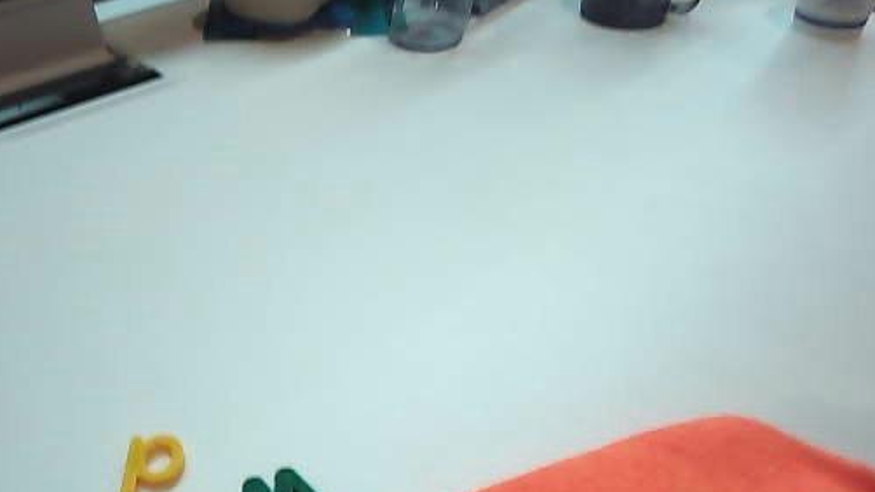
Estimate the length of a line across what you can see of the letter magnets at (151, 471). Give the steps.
Actual size ≈ 2.3 cm
Opposite edges: (124, 471), (183, 471)
Size in the image = 183 - 124 = 59 px
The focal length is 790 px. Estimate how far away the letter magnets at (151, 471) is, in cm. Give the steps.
Distance = focal length · actual size / size in the image = 790 · 2.3 / 59 = 30.8 cm
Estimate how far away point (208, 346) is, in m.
0.374
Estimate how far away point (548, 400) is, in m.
0.343
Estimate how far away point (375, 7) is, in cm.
69.1
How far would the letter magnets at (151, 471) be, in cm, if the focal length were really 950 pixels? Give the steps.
Distance = focal length · actual size / size in the image = 950 · 2.3 / 59 = 37.0 cm
